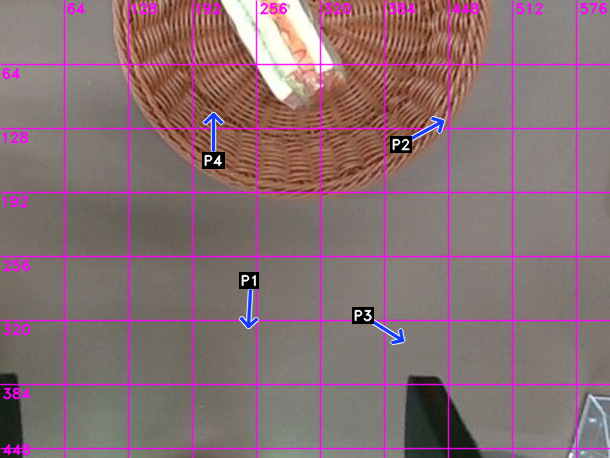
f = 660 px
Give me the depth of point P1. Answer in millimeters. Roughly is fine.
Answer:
About 675mm.
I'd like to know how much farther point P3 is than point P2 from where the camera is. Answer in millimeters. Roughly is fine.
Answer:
About 150mm.
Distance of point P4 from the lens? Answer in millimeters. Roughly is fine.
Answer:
About 569mm.
